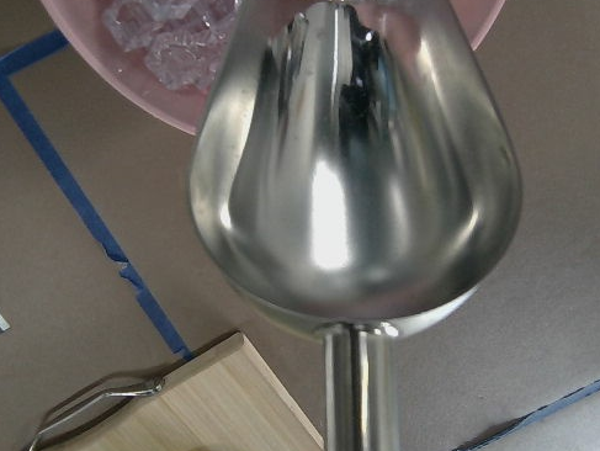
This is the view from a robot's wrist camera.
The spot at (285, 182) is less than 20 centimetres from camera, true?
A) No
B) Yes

B) Yes

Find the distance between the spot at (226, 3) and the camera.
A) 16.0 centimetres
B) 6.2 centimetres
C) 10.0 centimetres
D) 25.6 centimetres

D) 25.6 centimetres

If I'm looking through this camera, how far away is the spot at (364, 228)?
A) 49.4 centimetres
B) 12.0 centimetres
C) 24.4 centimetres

B) 12.0 centimetres

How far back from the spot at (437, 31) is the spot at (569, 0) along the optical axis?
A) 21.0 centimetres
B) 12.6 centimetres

A) 21.0 centimetres

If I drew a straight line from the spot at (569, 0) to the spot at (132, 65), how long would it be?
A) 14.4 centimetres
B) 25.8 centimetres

B) 25.8 centimetres

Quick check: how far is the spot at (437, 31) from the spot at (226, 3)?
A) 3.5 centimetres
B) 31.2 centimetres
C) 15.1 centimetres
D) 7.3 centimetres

C) 15.1 centimetres

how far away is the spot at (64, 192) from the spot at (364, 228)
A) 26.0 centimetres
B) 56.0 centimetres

A) 26.0 centimetres

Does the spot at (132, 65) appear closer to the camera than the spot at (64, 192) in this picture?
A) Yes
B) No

A) Yes

